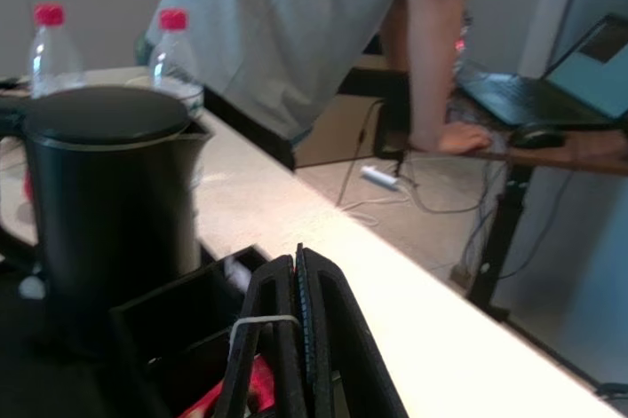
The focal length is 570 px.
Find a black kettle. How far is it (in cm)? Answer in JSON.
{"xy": [115, 139], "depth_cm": 38.1}
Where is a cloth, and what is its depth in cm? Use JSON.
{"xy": [284, 27], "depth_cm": 104.3}
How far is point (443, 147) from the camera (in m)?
1.030
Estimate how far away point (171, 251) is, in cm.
44.9
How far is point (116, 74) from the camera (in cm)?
120.7
